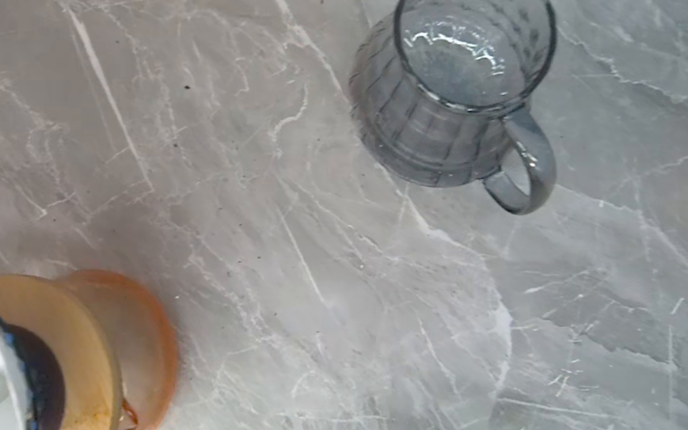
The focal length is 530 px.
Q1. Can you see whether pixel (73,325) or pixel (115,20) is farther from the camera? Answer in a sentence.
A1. That would be pixel (115,20).

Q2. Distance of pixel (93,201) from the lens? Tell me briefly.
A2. About 32.8 cm from the camera.

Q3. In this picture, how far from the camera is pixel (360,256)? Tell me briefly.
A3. 33.3 cm from the camera.

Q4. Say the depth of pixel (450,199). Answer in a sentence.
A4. I'd estimate 34.2 cm.

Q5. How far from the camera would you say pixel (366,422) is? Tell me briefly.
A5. 31.9 cm, roughly.

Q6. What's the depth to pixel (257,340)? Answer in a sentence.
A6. Pixel (257,340) sits about 32.2 cm away.

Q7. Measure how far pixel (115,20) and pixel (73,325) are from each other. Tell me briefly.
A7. Roughly 21.3 cm.

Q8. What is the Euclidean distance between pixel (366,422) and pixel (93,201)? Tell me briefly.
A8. Somewhere around 21.2 cm.

